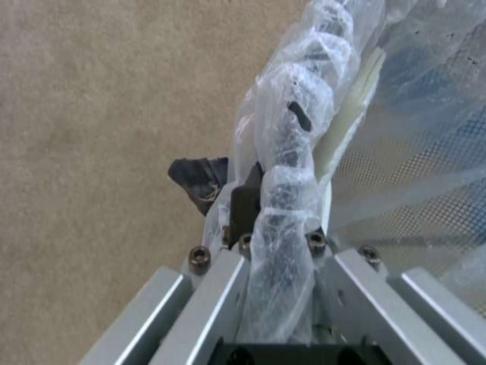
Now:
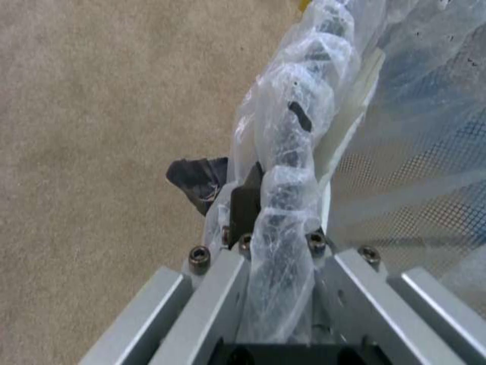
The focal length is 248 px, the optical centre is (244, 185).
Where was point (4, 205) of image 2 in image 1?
[20, 197]
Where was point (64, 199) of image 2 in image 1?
[79, 180]
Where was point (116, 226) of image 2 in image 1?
[135, 196]
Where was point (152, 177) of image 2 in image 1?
[162, 143]
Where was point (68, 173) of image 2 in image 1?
[77, 154]
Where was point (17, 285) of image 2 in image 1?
[50, 270]
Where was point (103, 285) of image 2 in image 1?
[132, 254]
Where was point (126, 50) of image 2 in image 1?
[114, 21]
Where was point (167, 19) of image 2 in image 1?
out of view
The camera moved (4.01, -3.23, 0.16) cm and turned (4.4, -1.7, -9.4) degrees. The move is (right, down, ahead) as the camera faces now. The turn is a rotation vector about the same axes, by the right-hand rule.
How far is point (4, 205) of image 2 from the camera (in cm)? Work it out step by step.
Match in image 1: (20, 197)
Lens distortion: small, but non-square pixels can throw off triangulation
Estimated depth ≈ 34.5 cm
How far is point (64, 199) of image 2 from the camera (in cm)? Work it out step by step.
Match in image 1: (79, 180)
Lens distortion: small
With the camera's turn undone = (79, 180) rotated by (-4.4, 1.7, 9.4) degrees = (91, 173)
Shift in x = 91 - 64 = 27 px
Pixels from centre = 91 - 244 = -153 px
Depth = (focal length × move right - pixels from centre × move ahead) / shift = (248 × 4.01 - (-153) × 0.16) / 27 = (994.48 - (-24.48)) / 27 = 1018.96 / 27 = 37.7 cm
